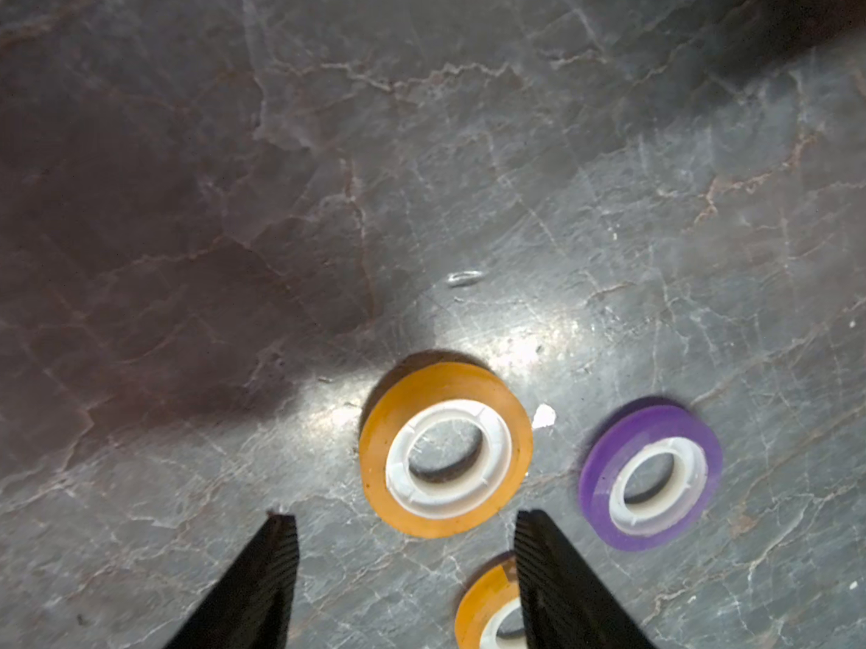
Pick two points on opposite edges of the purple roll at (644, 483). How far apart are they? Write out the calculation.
Physical size ≈ 5.3 cm
Edge pixels: (602, 540), (694, 417)
Apparent size = √((694 − 602)² + (540 − 417)²) = 154 px
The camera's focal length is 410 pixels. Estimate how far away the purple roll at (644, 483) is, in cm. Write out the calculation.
Depth = focal length × physical size / apparent size = 410 × 5.3 / 154 = 14.1 cm
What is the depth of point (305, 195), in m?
0.10
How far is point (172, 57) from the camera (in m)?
0.09
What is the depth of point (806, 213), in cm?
13.5
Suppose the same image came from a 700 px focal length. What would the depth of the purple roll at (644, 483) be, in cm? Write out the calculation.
Depth = focal length × physical size / apparent size = 700 × 5.3 / 154 = 24.1 cm
